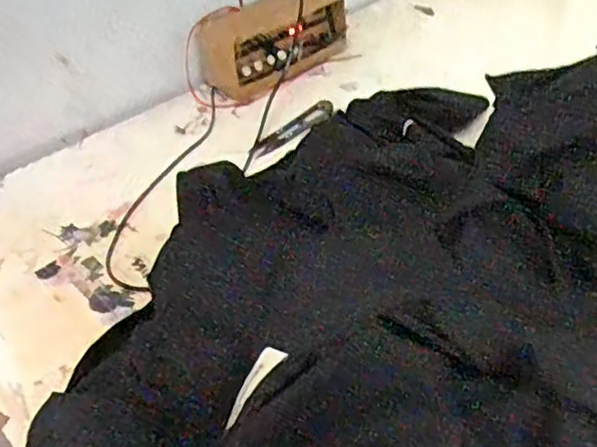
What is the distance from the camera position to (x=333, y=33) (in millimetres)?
798

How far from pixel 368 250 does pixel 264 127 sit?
0.27 m

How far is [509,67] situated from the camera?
76.2 centimetres

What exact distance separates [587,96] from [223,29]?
1.300 ft

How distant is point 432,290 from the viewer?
448 mm

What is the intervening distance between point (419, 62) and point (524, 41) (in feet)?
0.50

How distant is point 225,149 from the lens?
26.11 inches

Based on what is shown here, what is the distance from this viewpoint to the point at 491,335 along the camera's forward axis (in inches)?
17.26

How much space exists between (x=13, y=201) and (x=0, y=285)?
107 mm

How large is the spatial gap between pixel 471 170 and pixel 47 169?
1.388 feet

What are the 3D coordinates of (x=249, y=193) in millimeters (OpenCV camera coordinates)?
(-36, -22, 479)

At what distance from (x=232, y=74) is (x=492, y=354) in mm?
453

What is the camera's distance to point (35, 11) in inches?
24.52

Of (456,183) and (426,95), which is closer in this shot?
(456,183)

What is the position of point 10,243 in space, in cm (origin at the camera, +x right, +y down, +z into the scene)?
(-25.8, 1.7, 59.6)

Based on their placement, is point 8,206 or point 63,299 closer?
point 63,299

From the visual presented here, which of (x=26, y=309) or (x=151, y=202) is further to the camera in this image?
(x=151, y=202)

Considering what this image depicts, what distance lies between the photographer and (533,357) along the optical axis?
432mm

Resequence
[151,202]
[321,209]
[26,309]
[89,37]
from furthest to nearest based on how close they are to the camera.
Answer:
[89,37], [151,202], [26,309], [321,209]

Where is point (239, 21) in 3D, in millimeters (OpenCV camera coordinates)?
(-67, -230, 727)

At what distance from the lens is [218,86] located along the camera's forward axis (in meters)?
0.76

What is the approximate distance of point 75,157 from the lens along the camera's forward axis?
682mm

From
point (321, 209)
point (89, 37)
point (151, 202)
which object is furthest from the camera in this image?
point (89, 37)
